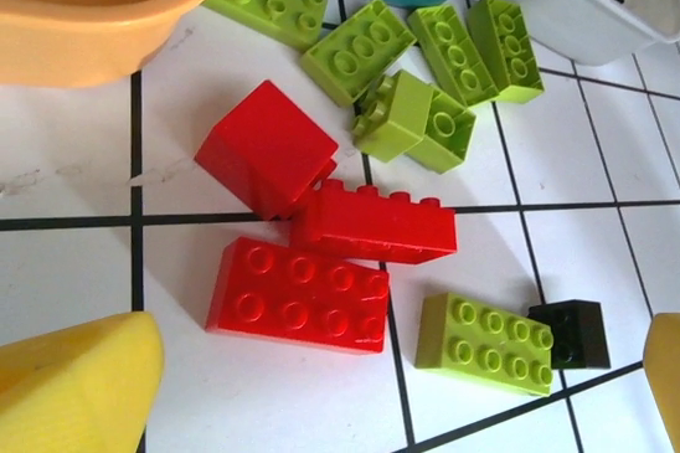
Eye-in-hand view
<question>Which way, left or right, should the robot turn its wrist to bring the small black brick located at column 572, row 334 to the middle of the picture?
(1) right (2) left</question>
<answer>1</answer>
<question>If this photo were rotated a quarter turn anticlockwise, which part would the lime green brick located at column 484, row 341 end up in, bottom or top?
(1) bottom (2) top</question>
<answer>2</answer>
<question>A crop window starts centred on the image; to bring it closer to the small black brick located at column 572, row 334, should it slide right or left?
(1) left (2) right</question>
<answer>2</answer>
